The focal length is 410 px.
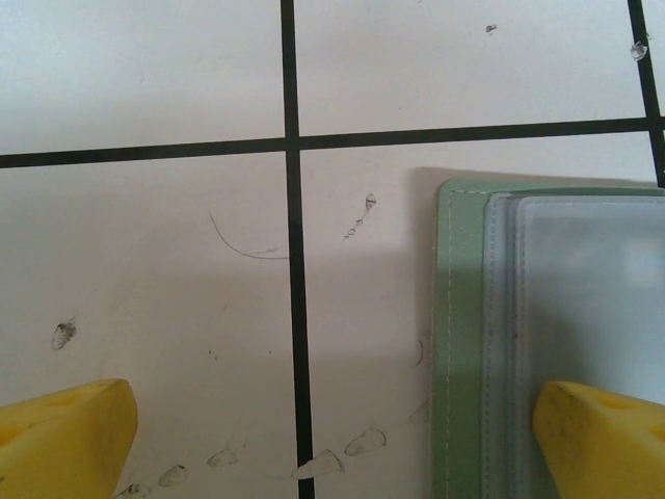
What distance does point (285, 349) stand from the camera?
0.347 ft

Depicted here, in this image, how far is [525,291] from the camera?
3.82 inches

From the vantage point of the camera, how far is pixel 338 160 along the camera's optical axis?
0.112 m

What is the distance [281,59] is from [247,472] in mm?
111

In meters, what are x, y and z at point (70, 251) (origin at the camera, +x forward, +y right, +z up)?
(0.111, -0.071, 0.000)

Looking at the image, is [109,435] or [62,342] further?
[62,342]

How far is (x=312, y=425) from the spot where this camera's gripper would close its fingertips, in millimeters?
15

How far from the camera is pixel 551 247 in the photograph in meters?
0.097

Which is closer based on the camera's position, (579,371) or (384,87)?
(579,371)

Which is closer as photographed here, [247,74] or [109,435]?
[109,435]

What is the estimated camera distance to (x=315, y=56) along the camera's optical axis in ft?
0.384

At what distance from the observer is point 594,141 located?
11.1 cm

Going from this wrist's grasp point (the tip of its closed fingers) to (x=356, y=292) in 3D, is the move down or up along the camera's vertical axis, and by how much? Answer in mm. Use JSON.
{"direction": "up", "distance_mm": 24}

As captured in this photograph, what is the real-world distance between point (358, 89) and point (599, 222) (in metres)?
0.070

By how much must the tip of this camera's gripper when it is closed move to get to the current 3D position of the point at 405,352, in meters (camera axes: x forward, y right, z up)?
(0.011, 0.018, 0.008)

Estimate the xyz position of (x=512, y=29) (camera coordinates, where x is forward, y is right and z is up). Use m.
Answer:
(0.117, 0.052, 0.064)

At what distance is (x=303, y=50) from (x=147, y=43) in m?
0.046

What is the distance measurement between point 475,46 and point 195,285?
10.3 centimetres

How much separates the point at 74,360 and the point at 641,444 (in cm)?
12.4

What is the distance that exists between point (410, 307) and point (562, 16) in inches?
3.72

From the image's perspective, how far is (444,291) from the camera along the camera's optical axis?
10.3 centimetres

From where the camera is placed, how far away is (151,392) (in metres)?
0.105

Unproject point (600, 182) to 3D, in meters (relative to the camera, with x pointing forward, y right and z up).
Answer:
(0.110, 0.073, 0.019)

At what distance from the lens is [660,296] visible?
0.314 ft

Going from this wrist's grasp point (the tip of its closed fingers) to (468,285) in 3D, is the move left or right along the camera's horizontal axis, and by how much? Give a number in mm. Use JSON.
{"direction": "right", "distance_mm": 33}
